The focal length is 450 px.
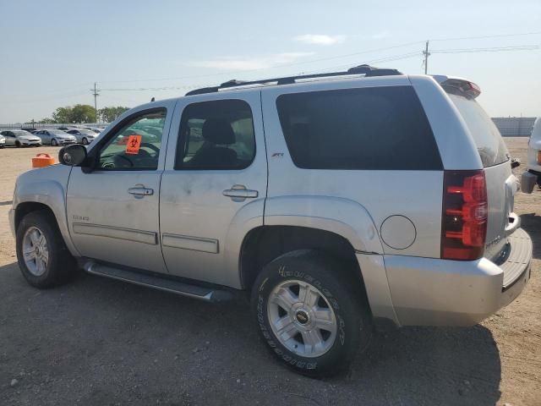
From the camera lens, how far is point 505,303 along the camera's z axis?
8.59ft

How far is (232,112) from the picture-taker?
339 cm

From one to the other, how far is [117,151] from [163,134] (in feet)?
2.19

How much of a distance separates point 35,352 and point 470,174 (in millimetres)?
3301

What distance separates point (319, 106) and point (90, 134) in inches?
1759

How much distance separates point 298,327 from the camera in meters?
3.02

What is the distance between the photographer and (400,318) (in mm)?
2703

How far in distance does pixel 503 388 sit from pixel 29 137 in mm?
40951

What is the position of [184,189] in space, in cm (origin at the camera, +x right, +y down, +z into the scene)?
(-66, -10, 341)

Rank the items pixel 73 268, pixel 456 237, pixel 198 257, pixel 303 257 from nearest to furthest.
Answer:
pixel 456 237 → pixel 303 257 → pixel 198 257 → pixel 73 268

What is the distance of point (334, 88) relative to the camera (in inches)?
115

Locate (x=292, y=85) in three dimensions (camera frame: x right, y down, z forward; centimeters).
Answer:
(15, -82, 313)

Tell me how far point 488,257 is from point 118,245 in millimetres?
2929

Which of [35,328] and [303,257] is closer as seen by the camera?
[303,257]

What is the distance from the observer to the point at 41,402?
110 inches

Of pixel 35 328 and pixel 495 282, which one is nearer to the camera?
pixel 495 282

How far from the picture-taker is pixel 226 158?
3332 mm

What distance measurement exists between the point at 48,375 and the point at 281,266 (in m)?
1.78

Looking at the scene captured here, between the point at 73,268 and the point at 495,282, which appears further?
the point at 73,268

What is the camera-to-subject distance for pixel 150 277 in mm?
3805

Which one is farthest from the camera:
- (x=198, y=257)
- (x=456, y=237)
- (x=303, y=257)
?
(x=198, y=257)

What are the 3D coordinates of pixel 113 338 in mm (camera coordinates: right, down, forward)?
(-1267, 1096, 3596)

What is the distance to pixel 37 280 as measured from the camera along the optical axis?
15.0ft
